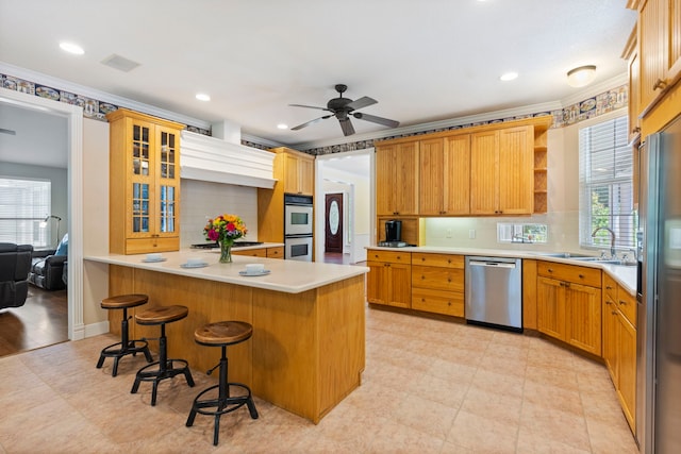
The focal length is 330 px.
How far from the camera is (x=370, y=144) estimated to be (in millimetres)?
5277

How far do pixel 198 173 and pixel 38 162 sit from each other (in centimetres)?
543

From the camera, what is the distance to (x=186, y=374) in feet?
8.04

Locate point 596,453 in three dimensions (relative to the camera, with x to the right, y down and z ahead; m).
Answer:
(1.37, 1.21, 1.77)

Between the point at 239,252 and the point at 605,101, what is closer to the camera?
the point at 605,101

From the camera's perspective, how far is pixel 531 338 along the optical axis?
3520mm

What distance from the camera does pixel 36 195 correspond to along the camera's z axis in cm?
751

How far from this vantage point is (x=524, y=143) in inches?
151

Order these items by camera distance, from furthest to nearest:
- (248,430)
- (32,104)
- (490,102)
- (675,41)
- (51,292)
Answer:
1. (51,292)
2. (490,102)
3. (32,104)
4. (248,430)
5. (675,41)

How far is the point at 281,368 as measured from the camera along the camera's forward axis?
2.20 meters

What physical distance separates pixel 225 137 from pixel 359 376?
3.66m

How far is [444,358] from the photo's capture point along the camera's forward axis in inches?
118

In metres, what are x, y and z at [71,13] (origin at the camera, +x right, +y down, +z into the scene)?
(-1.82, -1.45, 2.25)

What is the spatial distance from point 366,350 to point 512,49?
2.93 m

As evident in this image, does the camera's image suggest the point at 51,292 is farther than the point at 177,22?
Yes

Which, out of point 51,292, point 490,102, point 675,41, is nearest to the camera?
point 675,41

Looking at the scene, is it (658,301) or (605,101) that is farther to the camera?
(605,101)

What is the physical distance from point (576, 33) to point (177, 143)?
13.2ft

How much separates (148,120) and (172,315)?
239 cm

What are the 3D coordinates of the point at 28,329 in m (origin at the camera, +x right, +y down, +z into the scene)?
(-3.54, 1.16, 3.76)

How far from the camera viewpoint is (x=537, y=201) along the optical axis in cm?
403

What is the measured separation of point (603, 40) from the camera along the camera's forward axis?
2.60 metres

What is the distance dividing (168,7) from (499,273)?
12.6 ft
